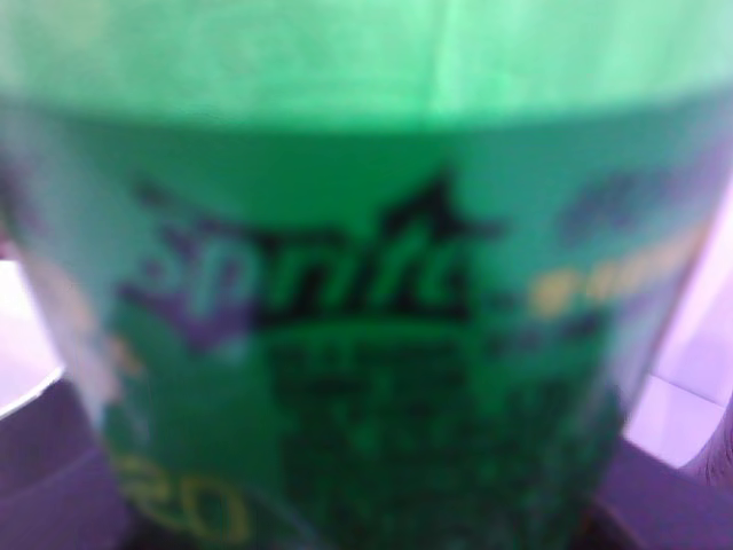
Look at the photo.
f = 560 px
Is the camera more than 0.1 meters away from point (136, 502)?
no

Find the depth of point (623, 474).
It's 0.069 meters away.

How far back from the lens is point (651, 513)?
Point (651, 513) sits about 0.060 meters away.

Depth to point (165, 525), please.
I'd say 0.061 meters.

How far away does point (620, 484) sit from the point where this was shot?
Point (620, 484) sits about 0.067 meters away.

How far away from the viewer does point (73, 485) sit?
0.067 meters.

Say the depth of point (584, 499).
0.063 meters.

